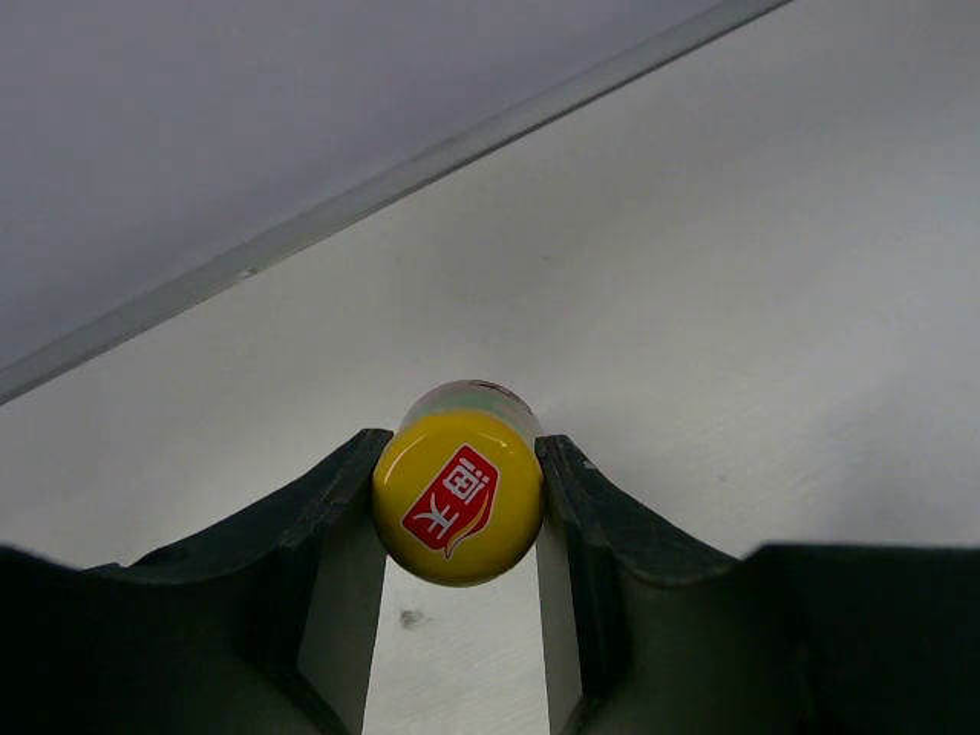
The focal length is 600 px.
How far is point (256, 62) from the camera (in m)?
0.334
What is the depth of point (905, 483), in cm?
33.4
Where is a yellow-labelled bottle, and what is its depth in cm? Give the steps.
Location: (457, 501)
Edges: (374, 483), (541, 483)
Size in the image = 541 - 374 = 167 px
True size ~ 3.1 cm
Distance = focal length * true size / size in the image = 600 * 3.1 / 167 = 11.1 cm
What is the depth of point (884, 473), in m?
0.337
